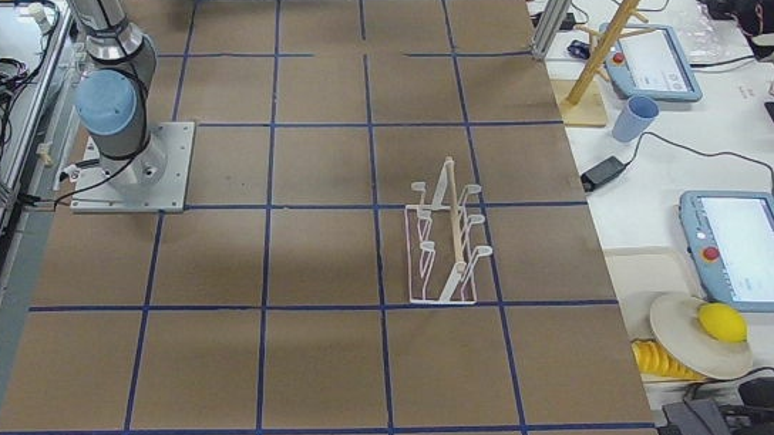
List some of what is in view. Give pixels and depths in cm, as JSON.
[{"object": "wooden mug tree stand", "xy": [581, 100], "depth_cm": 140.6}, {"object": "white wire cup rack", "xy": [443, 255], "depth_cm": 111.5}, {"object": "blue cup on desk", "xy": [639, 111], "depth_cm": 131.0}, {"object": "cream plate", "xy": [676, 323], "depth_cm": 108.8}, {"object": "yellow lemon", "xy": [722, 320], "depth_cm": 104.2}, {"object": "yellow spiral toy", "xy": [650, 358], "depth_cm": 104.2}]
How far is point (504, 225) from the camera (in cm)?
115.1
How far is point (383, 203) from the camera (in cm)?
118.4
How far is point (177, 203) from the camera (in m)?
1.174
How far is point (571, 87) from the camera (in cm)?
142.2
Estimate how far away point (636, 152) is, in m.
1.350
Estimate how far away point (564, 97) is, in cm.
142.1
